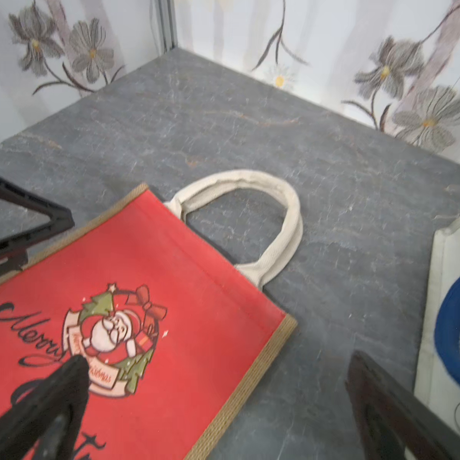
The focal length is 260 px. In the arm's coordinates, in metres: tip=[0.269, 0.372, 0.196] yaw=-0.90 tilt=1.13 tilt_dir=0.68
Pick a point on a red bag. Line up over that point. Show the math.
Red bag: at (133, 298)
Spot straight below the gripper: (218, 414)
Error right in the image ≈ -0.098 m
Error up in the image ≈ 0.101 m
Image right, in the arm's axes = (cos(yaw), sin(yaw)) = (cos(-0.90), sin(-0.90)) = (0.622, -0.783)
Image up, in the arm's axes = (-sin(yaw), cos(yaw)) = (0.783, 0.622)
Move = error right × image right + error up × image up = -0.098 × (0.622, -0.783) + 0.101 × (0.783, 0.622) = (0.018, 0.140) m
Goal = tip + move = (0.269, 0.372) + (0.018, 0.140) = (0.287, 0.512) m
Length of the move = √(0.018² + 0.140²) = 0.141 m
Lined up already (within 0.02 m)? 0.141 ≥ 0.02, so no
